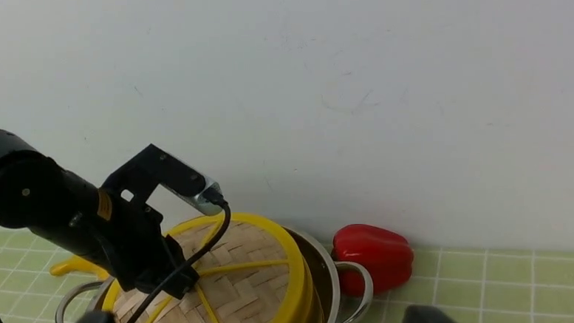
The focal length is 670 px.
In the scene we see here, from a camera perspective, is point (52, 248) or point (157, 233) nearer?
point (157, 233)

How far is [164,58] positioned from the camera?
723 mm

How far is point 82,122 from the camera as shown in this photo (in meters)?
0.819

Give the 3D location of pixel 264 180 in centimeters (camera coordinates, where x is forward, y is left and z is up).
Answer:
(80.8, 2.7, -2.3)

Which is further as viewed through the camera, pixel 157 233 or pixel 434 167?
pixel 434 167

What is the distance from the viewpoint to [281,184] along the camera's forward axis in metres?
0.804

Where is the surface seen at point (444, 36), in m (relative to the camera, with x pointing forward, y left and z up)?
(0.630, -0.143, 0.114)

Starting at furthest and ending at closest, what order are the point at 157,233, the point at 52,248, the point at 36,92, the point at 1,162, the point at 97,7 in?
1. the point at 52,248
2. the point at 36,92
3. the point at 97,7
4. the point at 157,233
5. the point at 1,162

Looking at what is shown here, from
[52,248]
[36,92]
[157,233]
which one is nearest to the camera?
[157,233]

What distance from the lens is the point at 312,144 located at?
0.752 metres

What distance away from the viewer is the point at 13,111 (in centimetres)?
83.6

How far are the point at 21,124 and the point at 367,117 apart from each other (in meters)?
0.448

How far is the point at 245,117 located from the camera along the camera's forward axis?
2.463ft

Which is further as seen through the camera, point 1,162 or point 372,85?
point 372,85

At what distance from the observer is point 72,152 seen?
33.75 inches

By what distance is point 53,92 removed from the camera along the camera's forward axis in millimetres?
797

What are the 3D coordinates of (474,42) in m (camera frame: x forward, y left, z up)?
(0.628, -0.169, 0.107)

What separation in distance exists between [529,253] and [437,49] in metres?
0.273

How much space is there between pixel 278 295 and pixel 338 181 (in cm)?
17.6

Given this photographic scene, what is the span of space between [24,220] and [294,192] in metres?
0.390

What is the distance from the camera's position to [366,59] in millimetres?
665

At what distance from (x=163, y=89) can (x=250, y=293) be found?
0.252 m

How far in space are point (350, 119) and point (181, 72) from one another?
7.50 inches
